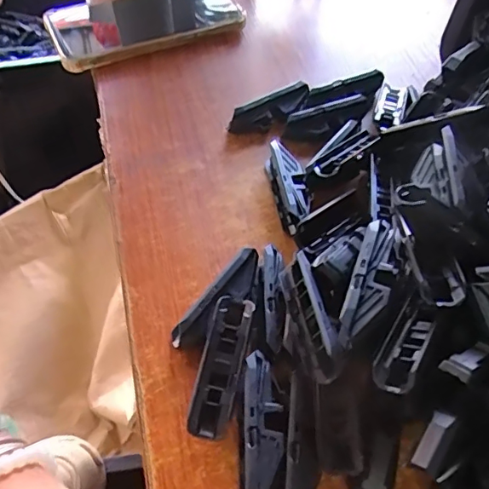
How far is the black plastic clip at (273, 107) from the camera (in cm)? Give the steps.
Opposite edges: (227, 128), (308, 93)
Actual span ≈ 6.9 cm
Apparent span = √((308 − 227)² + (128 − 93)²) = 88 px
Focal length ≈ 520 px
Distance = focal length × actual span / apparent span = 520 × 6.9 / 88 = 40.8 cm
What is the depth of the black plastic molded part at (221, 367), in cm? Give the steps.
Opposite edges: (235, 298), (203, 438)
Actual span ≈ 7.6 cm
Apparent span = √((235 − 203)² + (438 − 298)²) = 144 px
Distance = focal length × actual span / apparent span = 520 × 7.6 / 144 = 27.4 cm
